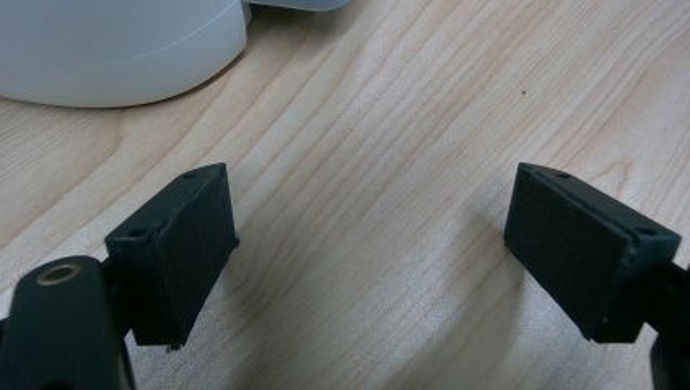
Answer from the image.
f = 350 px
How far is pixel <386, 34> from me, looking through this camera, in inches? I'd say 5.3 in.
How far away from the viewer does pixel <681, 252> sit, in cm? The depth is 10.0 cm.
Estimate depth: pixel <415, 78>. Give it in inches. Pixel <415, 78> sits about 5.0 in away.
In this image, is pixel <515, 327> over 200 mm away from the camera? no
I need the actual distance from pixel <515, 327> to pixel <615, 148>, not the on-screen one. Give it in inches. It comes to 2.8 in.
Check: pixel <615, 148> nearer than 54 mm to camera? no
